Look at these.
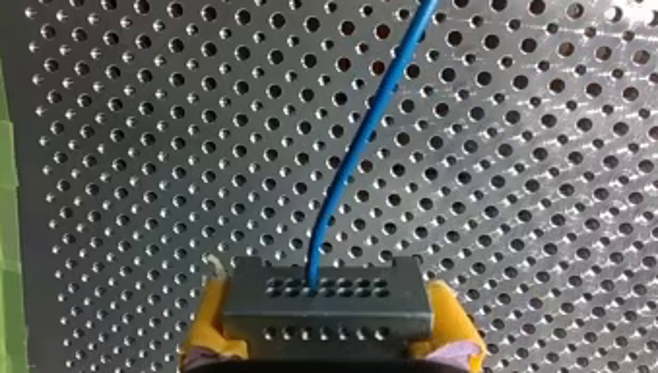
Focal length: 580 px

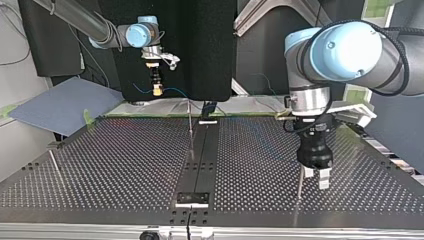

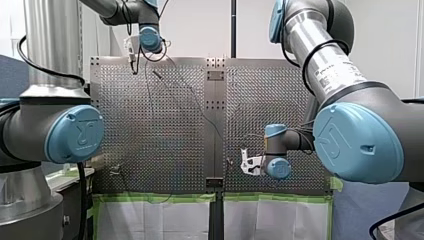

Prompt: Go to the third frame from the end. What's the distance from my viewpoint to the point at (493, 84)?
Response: roughly 33.8 cm

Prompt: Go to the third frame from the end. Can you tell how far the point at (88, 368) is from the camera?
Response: roughly 44.9 cm

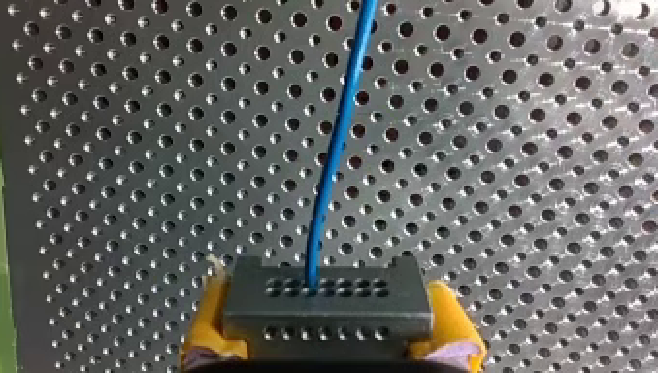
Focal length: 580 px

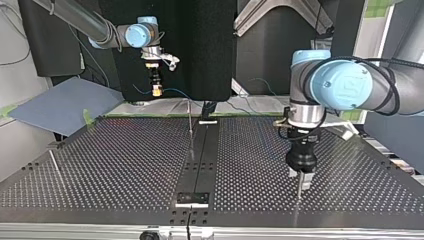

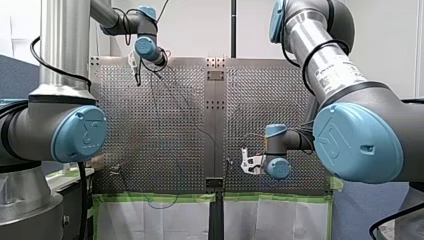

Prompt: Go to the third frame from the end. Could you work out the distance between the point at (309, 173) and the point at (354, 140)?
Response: roughly 3.7 cm

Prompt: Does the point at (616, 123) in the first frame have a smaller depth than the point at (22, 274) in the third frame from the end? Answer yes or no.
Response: yes

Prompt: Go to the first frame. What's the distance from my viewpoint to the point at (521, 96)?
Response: roughly 33.8 cm

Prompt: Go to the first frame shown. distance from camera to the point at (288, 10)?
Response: roughly 33.6 cm

